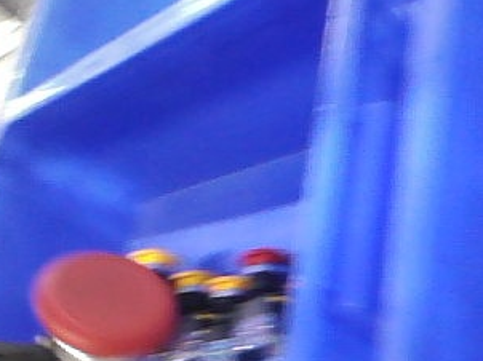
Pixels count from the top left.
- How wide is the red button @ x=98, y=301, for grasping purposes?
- 3.7 centimetres
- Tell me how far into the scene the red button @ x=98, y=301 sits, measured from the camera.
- 21.0 centimetres
